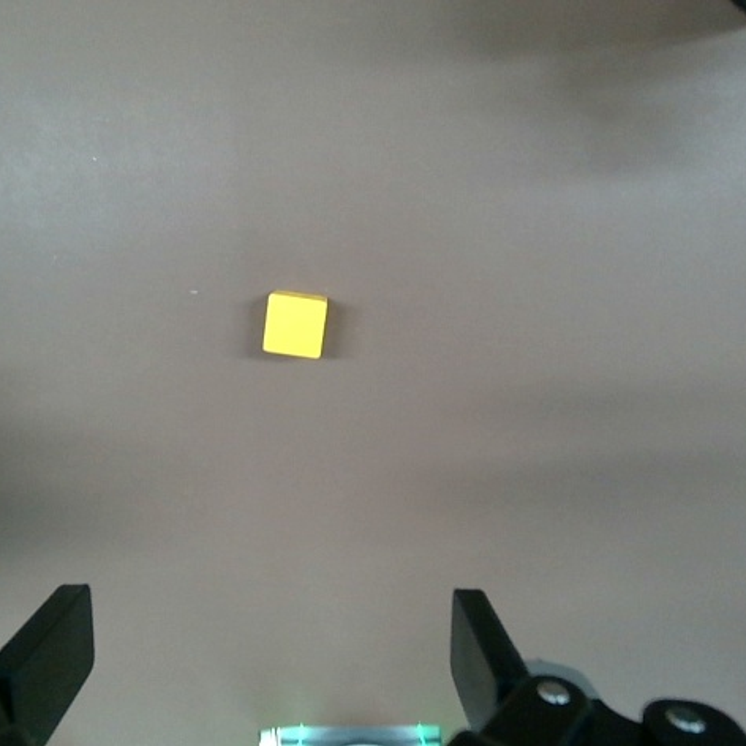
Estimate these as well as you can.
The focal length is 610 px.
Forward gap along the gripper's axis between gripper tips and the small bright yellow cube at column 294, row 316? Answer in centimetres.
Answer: About 35.6 cm along the axis.
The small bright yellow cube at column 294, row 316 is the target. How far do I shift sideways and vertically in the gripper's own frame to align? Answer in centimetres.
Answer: You'd move 0.5 cm to the left and 7.3 cm up.
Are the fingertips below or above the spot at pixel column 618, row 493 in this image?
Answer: In the image, the fingertips are below the spot at pixel column 618, row 493.
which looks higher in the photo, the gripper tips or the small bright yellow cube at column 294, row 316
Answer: In the photo, the small bright yellow cube at column 294, row 316 appears higher than the gripper tips.
